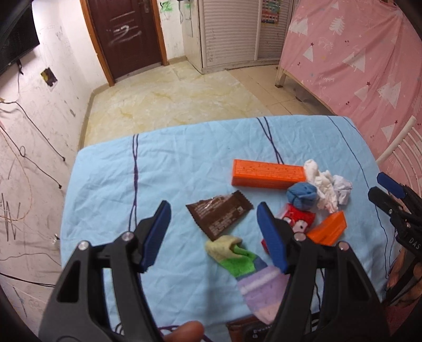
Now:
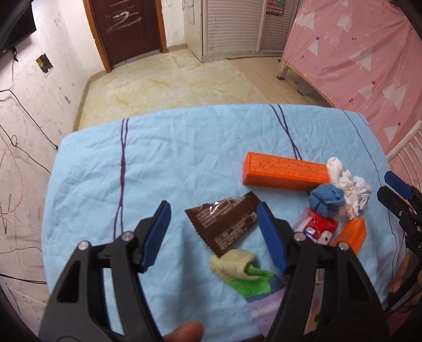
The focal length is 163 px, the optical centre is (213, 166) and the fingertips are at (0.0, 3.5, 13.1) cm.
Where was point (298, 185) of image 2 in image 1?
[277, 184]
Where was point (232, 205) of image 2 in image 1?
[222, 201]
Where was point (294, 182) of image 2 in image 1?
[274, 182]
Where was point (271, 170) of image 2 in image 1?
[253, 173]
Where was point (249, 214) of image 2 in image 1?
[236, 208]
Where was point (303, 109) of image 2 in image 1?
[287, 119]
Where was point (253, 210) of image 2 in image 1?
[239, 205]
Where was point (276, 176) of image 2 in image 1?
[257, 177]
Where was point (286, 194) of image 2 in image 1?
[269, 191]
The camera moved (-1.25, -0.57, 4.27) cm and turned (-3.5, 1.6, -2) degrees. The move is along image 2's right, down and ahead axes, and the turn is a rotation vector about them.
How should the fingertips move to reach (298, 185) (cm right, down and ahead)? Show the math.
Same point in image 1: (277, 184)
Lens distortion: too large to triangulate
Depth by eye: about 14.3 cm
Right of the camera: about 8.3 cm
Down from the camera: about 1.9 cm
From the fingertips = (right, down, depth) - fingertips = (8.3, 1.9, 14.3) - (0.0, 3.5, 13.1) = (8.3, -1.6, 1.2) cm
If I closed now, would that point be between the fingertips? no
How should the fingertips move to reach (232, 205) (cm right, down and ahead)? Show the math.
Same point in image 1: (222, 201)
Lens distortion: small
Without the rotation = (222, 201) rotated by (3.5, -1.6, 2) degrees = (216, 191)
Parallax in x = 216 - 232 = -16 px
Pixels from centre = 216 - 213 = 3 px
Depth = (focal length * move right - pixels from centre * move ahead) / parallax = (163 * (-1.25) - 3 * 4.27) / (-16) = (-203.75 - 12.81) / (-16) = -216.56 / (-16) = 13.5 cm
Right of the camera = (x - centre x) * depth / focal length = (232 - 213) * 13.5 / 163 = 1.6 cm
Down from the camera = (y - centre y) * depth / focal length = (205 - 166) * 13.5 / 163 = 3.2 cm
From the fingertips = (right, down, depth) - fingertips = (1.6, 3.2, 13.5) - (0.0, 3.5, 13.1) = (1.6, -0.3, 0.4) cm
If I closed now, would that point be between the fingertips? maybe
